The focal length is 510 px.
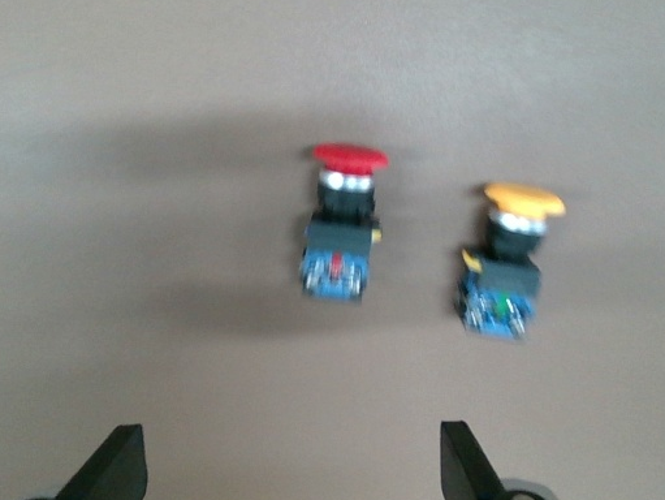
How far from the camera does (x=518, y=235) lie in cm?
25.5

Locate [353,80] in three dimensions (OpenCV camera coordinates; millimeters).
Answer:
(11, -88, 261)

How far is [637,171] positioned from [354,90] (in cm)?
15.9

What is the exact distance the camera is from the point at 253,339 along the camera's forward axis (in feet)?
0.988

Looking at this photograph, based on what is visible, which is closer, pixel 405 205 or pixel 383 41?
pixel 383 41

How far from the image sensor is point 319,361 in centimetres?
30.5

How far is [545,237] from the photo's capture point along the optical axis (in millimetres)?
283

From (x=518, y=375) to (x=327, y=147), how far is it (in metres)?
0.180

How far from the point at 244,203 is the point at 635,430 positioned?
0.916 feet

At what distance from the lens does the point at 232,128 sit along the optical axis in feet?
0.881

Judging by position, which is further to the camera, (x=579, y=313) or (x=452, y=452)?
(x=579, y=313)

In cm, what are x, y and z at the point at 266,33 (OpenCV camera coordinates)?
(-3.4, -11.1, 25.5)

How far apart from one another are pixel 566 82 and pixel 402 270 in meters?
0.131

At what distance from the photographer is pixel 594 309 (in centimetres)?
29.5

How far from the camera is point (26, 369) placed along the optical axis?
30.7 cm

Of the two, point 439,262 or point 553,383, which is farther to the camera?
point 553,383

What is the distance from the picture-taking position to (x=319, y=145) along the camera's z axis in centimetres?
26.2

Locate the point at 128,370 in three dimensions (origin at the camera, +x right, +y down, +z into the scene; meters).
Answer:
(-0.126, 0.074, 0.307)

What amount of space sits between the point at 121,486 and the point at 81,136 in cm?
20.3

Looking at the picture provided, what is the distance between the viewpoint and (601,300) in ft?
0.962

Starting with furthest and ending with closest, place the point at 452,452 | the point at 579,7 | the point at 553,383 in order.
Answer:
the point at 553,383, the point at 579,7, the point at 452,452

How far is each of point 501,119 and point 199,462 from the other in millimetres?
277

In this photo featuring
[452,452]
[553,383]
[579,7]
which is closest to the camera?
[452,452]
